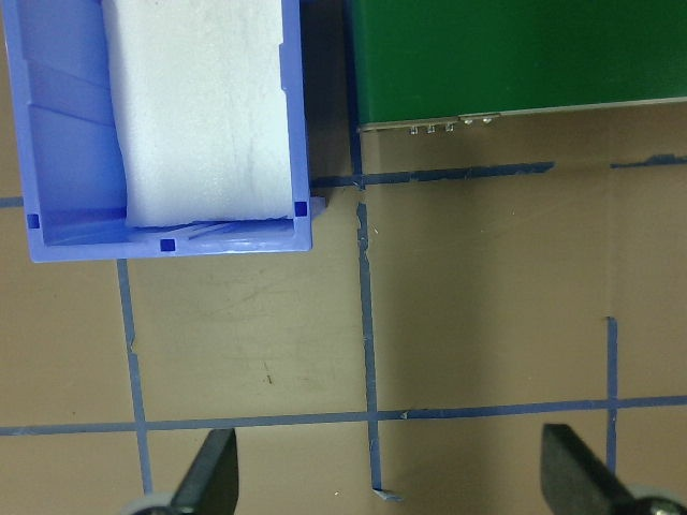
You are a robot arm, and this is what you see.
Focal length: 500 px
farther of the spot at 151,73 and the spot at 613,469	spot at 613,469
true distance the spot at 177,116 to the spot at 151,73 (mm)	43
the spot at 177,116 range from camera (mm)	443
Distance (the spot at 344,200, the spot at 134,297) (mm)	231
